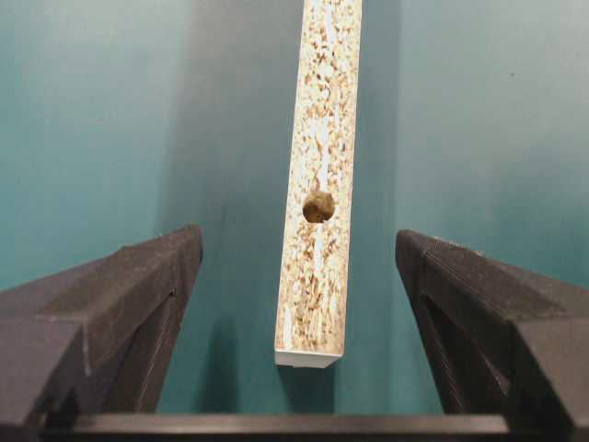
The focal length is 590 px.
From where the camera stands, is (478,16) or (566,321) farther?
(478,16)

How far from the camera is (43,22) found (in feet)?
0.671

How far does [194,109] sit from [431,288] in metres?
0.103

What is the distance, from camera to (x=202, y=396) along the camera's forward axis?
0.564 ft

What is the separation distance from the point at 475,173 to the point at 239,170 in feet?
0.257

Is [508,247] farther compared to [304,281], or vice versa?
[508,247]

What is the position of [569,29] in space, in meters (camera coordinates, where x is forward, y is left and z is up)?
(0.212, -0.103, 0.069)

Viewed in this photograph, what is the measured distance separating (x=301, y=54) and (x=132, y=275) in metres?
0.070

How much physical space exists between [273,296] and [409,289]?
0.045m

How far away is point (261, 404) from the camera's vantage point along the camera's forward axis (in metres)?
0.172

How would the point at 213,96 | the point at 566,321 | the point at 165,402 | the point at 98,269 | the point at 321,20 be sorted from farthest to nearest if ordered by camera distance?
the point at 213,96 → the point at 165,402 → the point at 321,20 → the point at 98,269 → the point at 566,321

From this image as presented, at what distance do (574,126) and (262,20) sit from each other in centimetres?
11.5

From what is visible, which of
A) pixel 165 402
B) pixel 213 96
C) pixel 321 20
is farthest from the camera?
pixel 213 96

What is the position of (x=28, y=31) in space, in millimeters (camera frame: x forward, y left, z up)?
(203, 90, 65)

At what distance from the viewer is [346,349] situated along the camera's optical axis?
177mm

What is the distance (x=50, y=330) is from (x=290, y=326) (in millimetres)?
53

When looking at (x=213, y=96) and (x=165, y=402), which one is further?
(x=213, y=96)

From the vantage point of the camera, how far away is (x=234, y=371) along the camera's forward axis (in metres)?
0.174

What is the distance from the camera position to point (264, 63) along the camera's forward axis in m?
0.203

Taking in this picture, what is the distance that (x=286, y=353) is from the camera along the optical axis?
130 millimetres

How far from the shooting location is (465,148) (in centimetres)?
19.7

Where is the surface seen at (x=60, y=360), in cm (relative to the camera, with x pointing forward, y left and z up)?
(8.7, 3.4, -2.1)

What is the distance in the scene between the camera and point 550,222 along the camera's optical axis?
0.191 m
